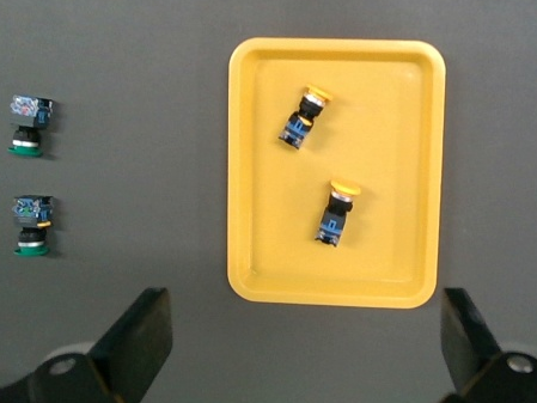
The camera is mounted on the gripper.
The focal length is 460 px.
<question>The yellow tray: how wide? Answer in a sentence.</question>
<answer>It's about 265mm across.</answer>
